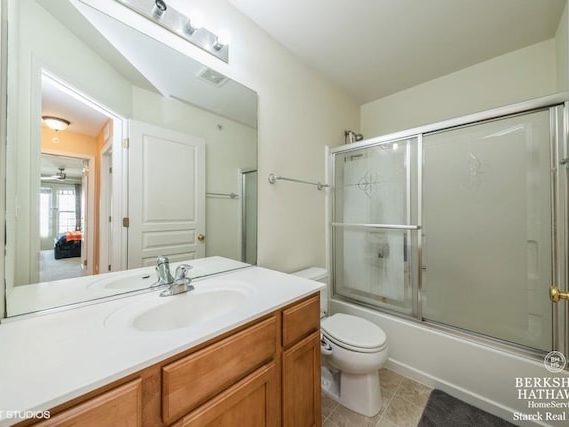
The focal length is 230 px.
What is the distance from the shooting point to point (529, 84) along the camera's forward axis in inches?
69.4

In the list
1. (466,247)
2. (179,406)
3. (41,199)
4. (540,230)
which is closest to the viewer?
(179,406)

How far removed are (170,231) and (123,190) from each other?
0.29 metres

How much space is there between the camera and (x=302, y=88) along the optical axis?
76.8 inches

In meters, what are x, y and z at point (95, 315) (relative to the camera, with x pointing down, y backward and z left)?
(0.36, -0.82, 0.68)

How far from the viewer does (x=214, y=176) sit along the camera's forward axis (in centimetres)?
142

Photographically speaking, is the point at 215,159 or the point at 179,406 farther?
the point at 215,159

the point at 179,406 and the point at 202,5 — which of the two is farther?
the point at 202,5

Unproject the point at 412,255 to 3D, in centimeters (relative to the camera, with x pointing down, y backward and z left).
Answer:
(33, -185, -101)

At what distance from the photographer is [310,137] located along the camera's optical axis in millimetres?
2050

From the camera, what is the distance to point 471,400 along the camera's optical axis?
1.44 metres

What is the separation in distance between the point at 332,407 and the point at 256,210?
52.3 inches

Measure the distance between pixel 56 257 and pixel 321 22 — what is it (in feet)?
6.45

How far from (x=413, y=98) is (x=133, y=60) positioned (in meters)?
2.38

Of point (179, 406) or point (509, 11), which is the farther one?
point (509, 11)

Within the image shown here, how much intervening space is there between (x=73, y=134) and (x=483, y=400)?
256 centimetres

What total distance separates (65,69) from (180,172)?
57 centimetres

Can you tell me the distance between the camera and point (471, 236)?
1612 millimetres

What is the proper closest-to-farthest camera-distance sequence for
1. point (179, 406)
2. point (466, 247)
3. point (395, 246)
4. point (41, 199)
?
point (179, 406) < point (41, 199) < point (466, 247) < point (395, 246)

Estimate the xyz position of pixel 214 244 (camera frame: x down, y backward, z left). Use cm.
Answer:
(19, -140, 43)

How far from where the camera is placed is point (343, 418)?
1.36 meters

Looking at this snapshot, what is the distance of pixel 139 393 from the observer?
0.58m

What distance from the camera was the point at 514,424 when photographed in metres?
1.30
